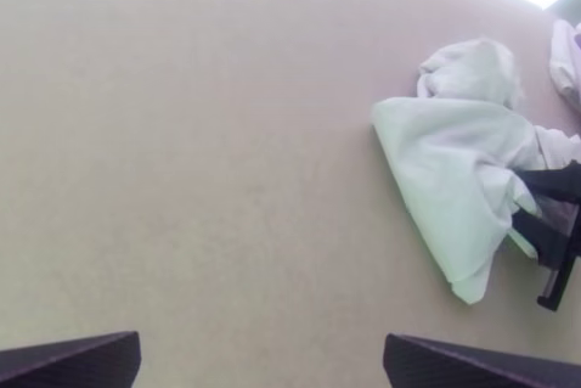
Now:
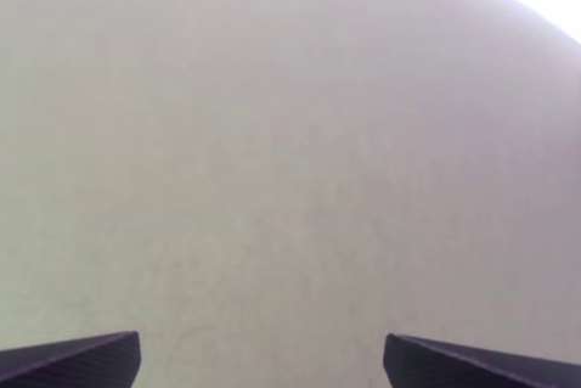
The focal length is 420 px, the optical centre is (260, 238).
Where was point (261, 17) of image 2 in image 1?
[163, 114]
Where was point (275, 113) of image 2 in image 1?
[195, 248]
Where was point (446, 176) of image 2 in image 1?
[406, 252]
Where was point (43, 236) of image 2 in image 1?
out of view
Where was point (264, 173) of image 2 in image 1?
[194, 328]
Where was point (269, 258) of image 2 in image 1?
out of view
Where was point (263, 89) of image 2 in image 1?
[176, 219]
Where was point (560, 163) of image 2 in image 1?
hidden
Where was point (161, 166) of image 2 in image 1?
hidden
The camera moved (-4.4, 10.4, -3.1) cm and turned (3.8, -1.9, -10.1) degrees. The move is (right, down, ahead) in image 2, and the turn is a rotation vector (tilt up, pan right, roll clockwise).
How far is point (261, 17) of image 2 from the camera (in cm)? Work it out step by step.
In image 1: (163, 114)
Lens distortion: too large to triangulate
Depth by eye ≈ 30.7 cm
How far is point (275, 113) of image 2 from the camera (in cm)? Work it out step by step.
In image 1: (195, 248)
Lens distortion: small
With the camera's turn undone = (195, 248) rotated by (-3.8, 1.9, 10.1) degrees = (206, 265)
Parallax in y = 265 - 113 = 152 px
Pixels from centre = 265 - 238 = 27 px
Depth = (focal length · move down - pixels from centre · move ahead) / parallax = (420 · 10.4 - 27 · (-3.1)) / 152 = (4368 - (-83.7)) / 152 = 4451.7 / 152 = 29.3 cm
